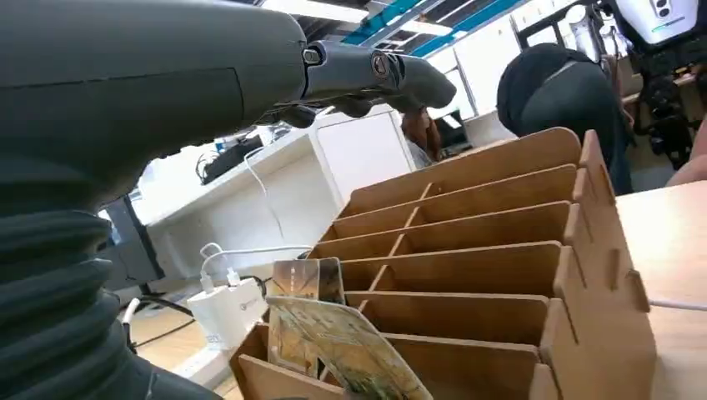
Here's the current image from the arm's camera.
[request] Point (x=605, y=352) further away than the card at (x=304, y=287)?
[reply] No
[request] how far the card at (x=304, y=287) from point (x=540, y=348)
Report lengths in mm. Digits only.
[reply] 136
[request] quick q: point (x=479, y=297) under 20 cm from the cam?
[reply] Yes
